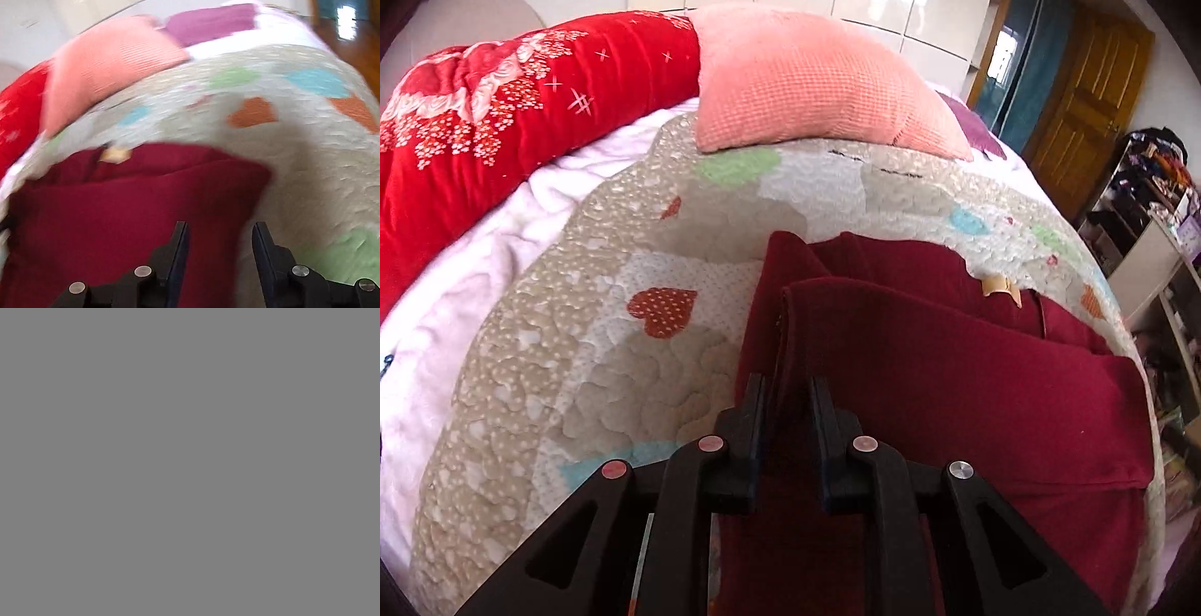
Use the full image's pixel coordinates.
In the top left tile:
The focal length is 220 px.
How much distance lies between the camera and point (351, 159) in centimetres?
17.1

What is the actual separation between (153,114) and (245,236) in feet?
0.844

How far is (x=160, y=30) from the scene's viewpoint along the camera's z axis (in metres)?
0.511

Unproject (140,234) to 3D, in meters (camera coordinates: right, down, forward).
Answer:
(-0.044, 0.069, 0.184)

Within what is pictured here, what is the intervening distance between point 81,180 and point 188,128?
169mm

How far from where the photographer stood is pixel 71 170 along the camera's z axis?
319 mm

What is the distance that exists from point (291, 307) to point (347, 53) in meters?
1.986

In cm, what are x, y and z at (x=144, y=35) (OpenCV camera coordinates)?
(-11.5, -28.4, 47.8)

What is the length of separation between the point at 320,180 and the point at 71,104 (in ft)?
1.714

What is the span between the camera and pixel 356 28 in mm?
1690

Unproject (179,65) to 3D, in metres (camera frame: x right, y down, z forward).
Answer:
(-0.029, -0.207, 0.494)

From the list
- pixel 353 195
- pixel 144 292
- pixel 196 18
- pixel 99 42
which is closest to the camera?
pixel 144 292

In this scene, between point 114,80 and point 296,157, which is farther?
point 114,80

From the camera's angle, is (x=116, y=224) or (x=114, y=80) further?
(x=114, y=80)

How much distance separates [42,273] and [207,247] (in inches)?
7.93

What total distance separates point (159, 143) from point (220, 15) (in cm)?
61.9

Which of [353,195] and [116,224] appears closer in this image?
[353,195]

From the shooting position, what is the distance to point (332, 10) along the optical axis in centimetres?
191.8

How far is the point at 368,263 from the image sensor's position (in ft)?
0.351

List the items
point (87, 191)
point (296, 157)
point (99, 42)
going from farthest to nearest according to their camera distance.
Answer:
point (99, 42) > point (87, 191) > point (296, 157)

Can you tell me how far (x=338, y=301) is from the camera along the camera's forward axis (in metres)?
0.053

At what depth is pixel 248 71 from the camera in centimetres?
34.2

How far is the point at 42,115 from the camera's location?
0.609 meters
